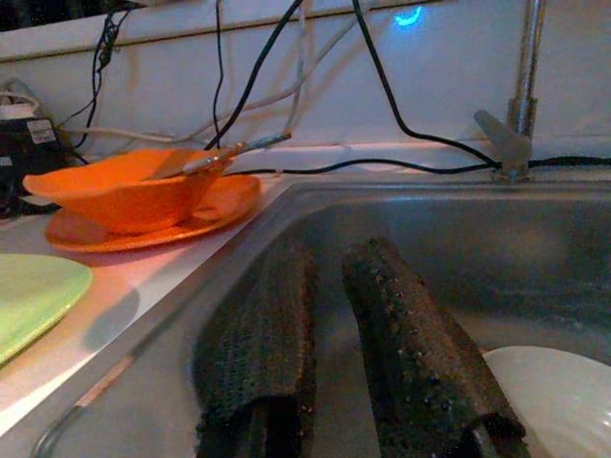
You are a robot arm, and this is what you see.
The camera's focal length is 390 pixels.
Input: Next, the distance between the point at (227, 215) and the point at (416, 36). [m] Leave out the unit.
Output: 0.302
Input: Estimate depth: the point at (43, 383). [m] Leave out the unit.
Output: 0.192
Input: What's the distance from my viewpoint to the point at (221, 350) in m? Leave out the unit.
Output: 0.065
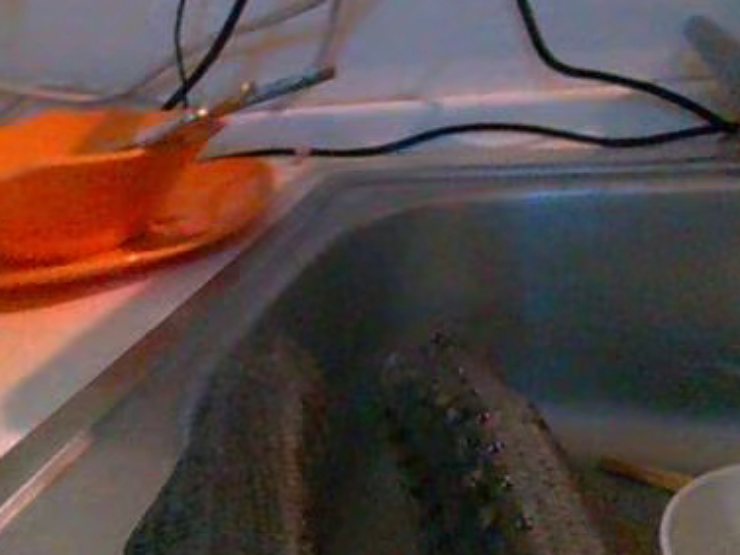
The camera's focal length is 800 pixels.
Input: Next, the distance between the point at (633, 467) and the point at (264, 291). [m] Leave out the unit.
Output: 0.258
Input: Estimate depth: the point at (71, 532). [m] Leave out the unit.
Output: 0.192
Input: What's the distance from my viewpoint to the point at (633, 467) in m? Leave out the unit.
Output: 0.474
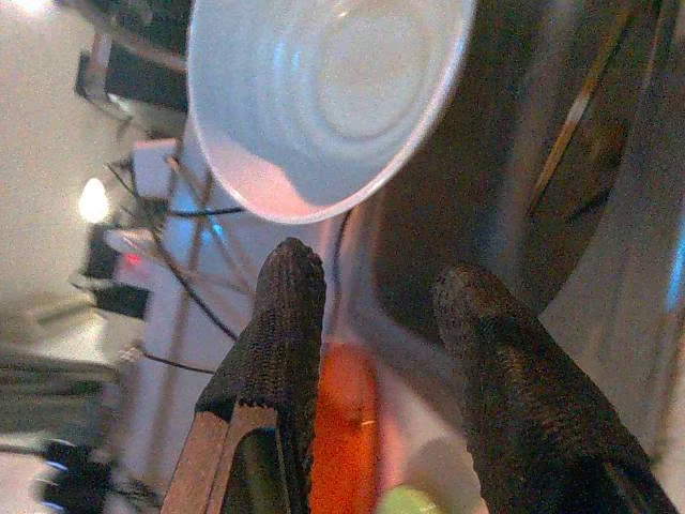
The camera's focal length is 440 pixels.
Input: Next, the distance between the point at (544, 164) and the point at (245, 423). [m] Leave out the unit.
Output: 0.510
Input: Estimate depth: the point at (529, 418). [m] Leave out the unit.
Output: 0.061
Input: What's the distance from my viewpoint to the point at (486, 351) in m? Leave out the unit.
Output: 0.074
